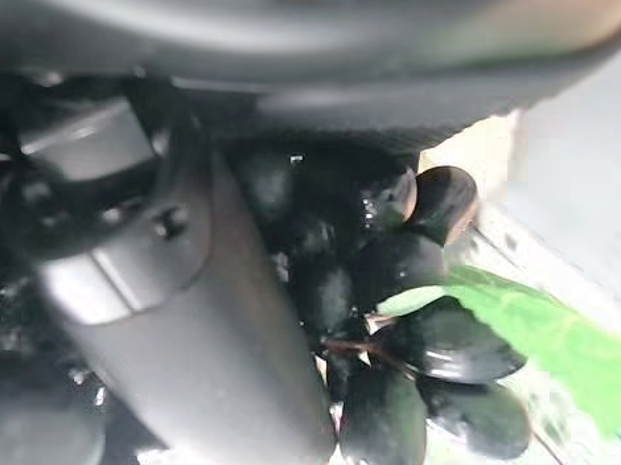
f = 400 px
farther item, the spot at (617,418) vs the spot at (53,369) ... The spot at (617,418).
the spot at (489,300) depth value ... 10.3cm.
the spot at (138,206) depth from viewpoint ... 5.3cm.
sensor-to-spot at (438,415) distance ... 10.5cm.
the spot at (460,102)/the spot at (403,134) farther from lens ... The spot at (403,134).
